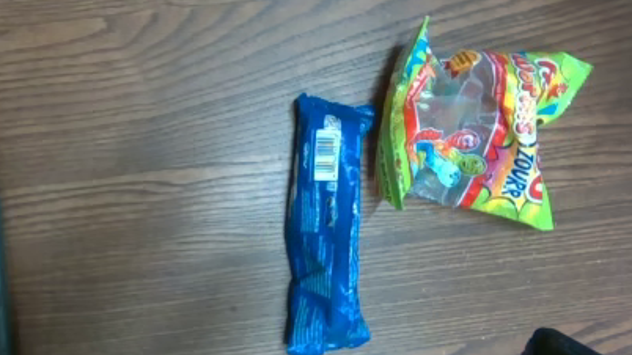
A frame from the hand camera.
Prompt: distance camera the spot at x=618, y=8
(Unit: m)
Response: 0.456 m

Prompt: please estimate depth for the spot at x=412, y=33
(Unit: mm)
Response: 421 mm

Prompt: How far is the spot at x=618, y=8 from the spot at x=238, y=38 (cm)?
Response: 31.6 cm

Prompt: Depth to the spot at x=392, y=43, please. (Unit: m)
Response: 0.417 m

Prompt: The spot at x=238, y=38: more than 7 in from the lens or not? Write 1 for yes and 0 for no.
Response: 1

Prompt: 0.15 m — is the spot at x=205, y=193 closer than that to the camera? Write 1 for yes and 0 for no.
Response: 0

